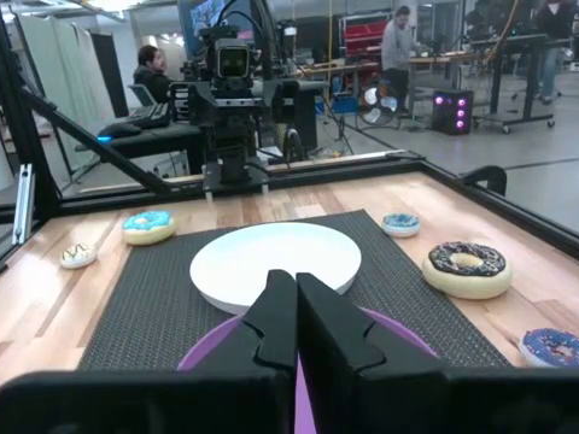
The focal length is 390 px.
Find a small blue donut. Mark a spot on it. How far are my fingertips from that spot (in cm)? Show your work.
Where the fingertips would meet: at (297, 286), depth ≈ 10.9 cm
Small blue donut: at (152, 218), depth ≈ 59.8 cm
Forward = object depth − fingertip depth = 59.8 − 10.9 = 48.9 cm
Right of the fingertips ≈ -17.4 cm
Down from the fingertips ≈ -2.0 cm
Distance = √(forward² + right² + down²) = √(48.9² + (-17.4)² + (-2.0)²) = 51.9 cm
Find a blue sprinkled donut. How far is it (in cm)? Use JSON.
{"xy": [551, 349], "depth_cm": 29.6}
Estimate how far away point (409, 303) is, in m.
0.390
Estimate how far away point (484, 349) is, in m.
0.322
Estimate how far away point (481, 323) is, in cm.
34.9
